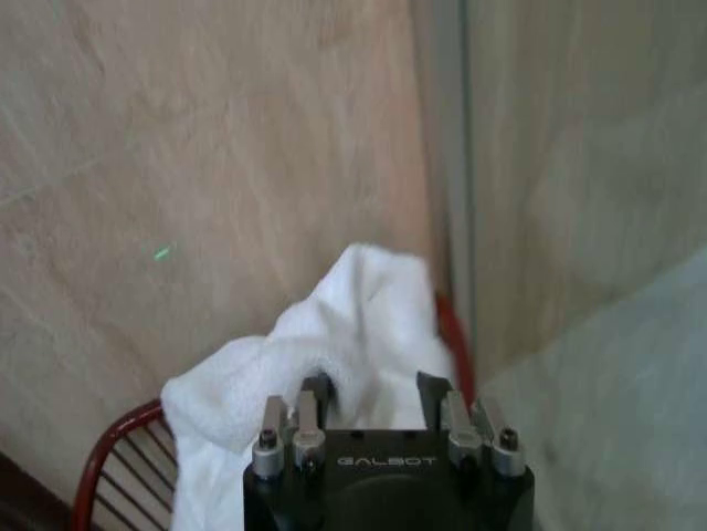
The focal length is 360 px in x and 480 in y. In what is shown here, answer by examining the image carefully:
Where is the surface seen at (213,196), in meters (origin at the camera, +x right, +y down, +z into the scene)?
(-0.124, -0.049, 0.304)

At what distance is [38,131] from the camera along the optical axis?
0.25 metres

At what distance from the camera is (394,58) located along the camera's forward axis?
29.7cm

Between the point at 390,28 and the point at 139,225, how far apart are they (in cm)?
24.0

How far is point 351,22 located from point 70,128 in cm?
21.6

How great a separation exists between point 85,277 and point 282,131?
7.64 inches

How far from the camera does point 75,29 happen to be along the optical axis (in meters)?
0.23

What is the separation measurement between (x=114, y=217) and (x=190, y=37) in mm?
127

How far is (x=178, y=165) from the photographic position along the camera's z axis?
28.6 centimetres

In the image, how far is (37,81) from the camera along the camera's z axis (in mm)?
239

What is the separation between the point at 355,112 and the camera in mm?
308

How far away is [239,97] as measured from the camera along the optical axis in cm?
27.7

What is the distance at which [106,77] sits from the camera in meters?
0.25

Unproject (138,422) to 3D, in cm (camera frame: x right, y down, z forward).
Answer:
(-23.5, 11.9, 37.7)

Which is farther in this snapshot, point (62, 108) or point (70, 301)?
point (70, 301)

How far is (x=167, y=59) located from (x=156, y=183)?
7.4cm

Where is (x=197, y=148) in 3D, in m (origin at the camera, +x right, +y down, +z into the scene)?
(-0.130, -0.074, 0.284)

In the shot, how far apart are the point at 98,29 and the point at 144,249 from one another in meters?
0.13

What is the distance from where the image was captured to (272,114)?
29.0 centimetres
